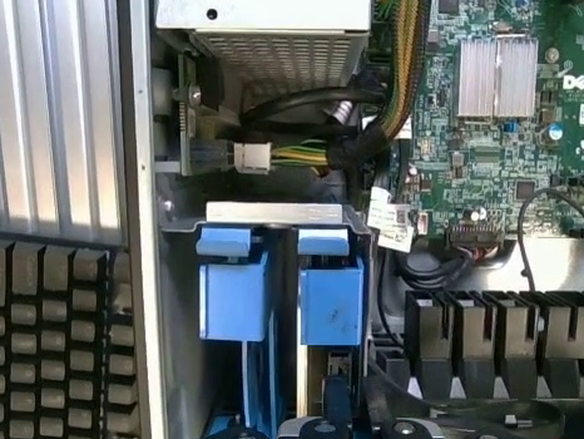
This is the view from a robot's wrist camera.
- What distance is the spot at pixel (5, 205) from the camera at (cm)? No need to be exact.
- around 33cm
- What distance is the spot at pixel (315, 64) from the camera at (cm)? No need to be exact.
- around 19cm
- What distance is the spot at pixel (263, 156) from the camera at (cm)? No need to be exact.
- around 21cm
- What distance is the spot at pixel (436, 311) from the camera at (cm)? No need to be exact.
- around 23cm
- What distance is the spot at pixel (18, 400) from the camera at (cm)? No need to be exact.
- around 31cm
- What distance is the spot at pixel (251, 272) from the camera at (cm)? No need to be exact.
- around 16cm
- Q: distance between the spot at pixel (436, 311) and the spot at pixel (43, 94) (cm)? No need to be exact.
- around 27cm
